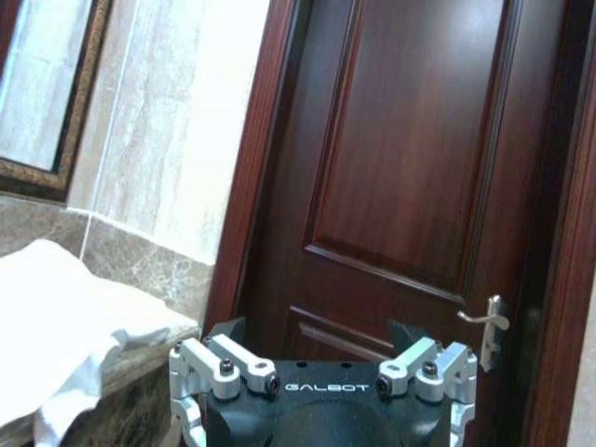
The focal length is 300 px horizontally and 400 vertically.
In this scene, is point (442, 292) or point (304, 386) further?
point (442, 292)

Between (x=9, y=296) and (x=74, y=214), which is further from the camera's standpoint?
(x=74, y=214)

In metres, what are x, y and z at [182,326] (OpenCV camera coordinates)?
(-0.271, 0.168, 0.684)

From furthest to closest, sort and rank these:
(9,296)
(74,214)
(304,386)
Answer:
(74,214)
(9,296)
(304,386)

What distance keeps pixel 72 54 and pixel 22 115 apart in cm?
18.5

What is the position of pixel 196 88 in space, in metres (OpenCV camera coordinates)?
(-0.280, -0.277, 0.793)

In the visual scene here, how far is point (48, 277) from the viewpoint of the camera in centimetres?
40.6

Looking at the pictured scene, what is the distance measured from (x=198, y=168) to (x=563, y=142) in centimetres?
87.8

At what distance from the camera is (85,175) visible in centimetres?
77.7

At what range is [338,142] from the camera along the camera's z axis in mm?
829

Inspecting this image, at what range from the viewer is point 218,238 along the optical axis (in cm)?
75.3

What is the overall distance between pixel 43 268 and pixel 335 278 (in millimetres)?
600

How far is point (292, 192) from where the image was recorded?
2.743 ft

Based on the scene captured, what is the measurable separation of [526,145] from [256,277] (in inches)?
29.29

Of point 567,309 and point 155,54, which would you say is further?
point 155,54

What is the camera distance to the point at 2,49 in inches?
32.93

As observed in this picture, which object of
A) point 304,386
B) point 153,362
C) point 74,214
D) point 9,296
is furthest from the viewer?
point 74,214

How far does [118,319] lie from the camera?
16.18 inches

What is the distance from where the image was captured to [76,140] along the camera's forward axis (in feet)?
2.296

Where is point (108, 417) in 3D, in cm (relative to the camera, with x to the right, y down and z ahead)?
(-32.1, 23.6, 49.6)

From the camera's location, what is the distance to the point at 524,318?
0.704m

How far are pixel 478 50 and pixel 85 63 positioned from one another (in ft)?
3.199

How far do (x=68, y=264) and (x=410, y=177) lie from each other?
2.417ft
